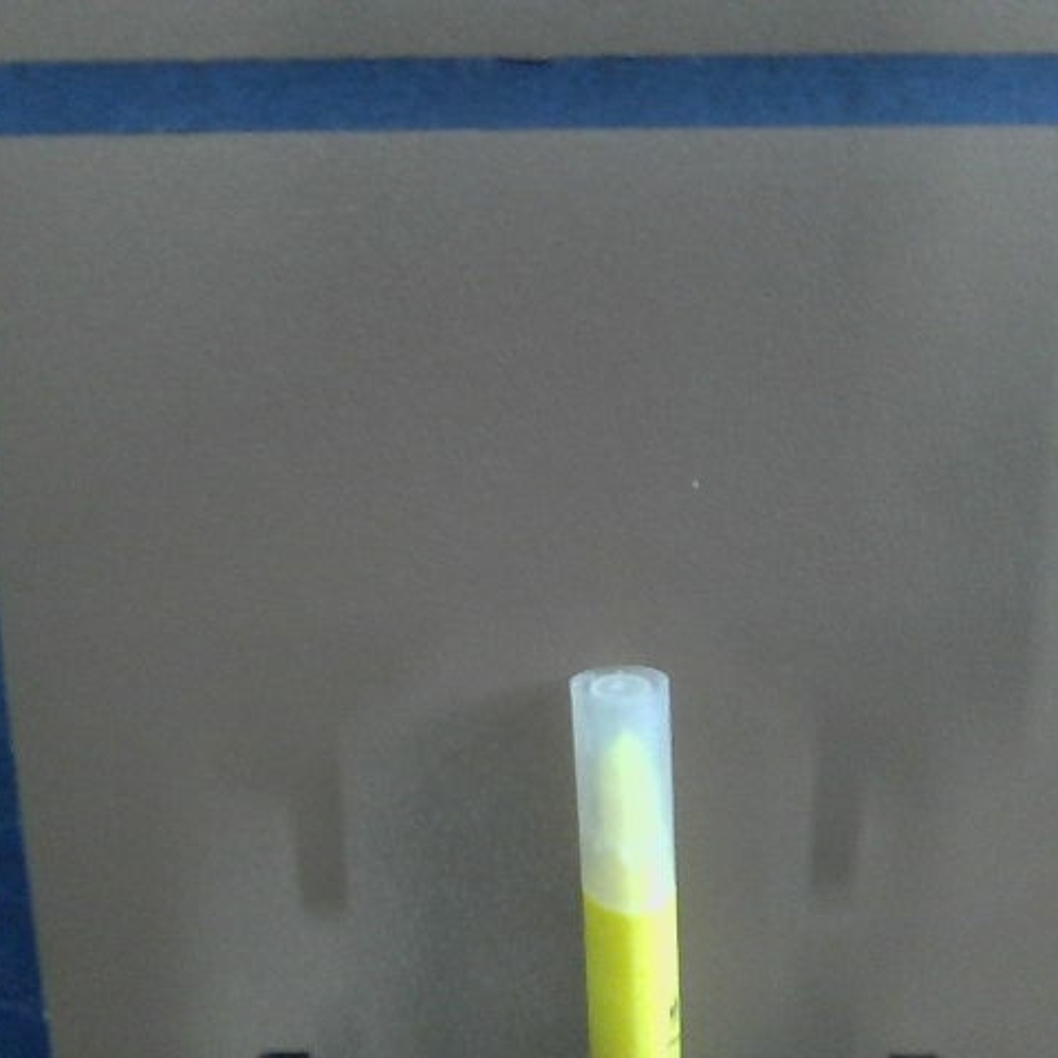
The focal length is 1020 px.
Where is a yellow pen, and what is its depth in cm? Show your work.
Location: (618, 704)
Edge pixels: (583, 864), (674, 861)
Size in the image = √((674 − 583)² + (864 − 861)²) = 91 px
True size ≈ 1.5 cm
Distance = focal length × true size / size in the image = 1020 × 1.5 / 91 = 16.8 cm
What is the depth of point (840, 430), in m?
0.163
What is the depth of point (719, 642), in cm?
16.9
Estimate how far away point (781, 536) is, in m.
0.166
